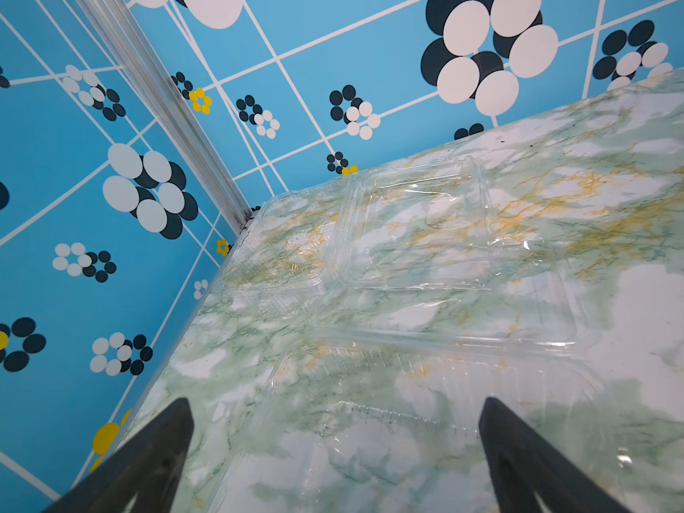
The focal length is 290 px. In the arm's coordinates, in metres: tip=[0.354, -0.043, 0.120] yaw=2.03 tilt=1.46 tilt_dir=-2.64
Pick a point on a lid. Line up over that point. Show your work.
Lid: pixel (360, 444)
Spot straight below the gripper: below the picture
Offset right in the picture ≈ -0.024 m
Offset up in the picture ≈ 0.042 m
Picture right, in the arm's axes = (cos(yaw), sin(yaw)) = (cos(2.03), sin(2.03)) = (-0.443, 0.896)
Picture up, in the arm's axes = (-sin(yaw), cos(yaw)) = (-0.896, -0.443)
Move = offset right × picture right + offset up × picture up = -0.024 × (-0.443, 0.896) + 0.042 × (-0.896, -0.443) = (-0.027, -0.040) m
New position = tip + move = (0.354, -0.043) + (-0.027, -0.040) = (0.327, -0.083) m
Distance to move = √((-0.027)² + (-0.040)²) = 0.048 m
Lined up before moving (within 0.02 m)? 0.048 ≥ 0.02, so no
